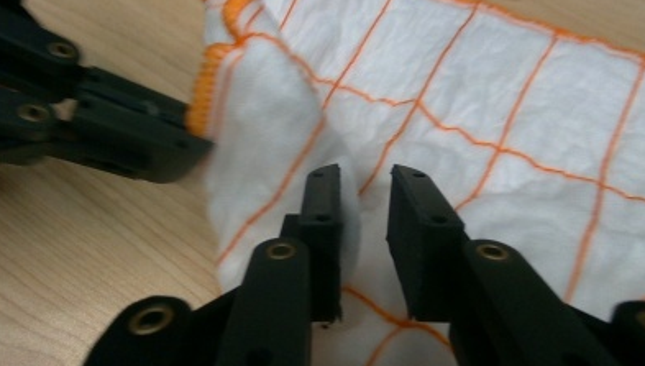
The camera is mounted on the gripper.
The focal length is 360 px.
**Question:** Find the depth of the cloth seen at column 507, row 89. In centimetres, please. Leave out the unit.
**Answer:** 17.8

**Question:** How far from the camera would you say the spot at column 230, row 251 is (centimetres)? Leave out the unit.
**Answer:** 11.4

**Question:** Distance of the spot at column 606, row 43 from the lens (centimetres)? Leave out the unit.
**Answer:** 19.4

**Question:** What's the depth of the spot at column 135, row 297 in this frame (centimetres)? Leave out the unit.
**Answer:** 13.0

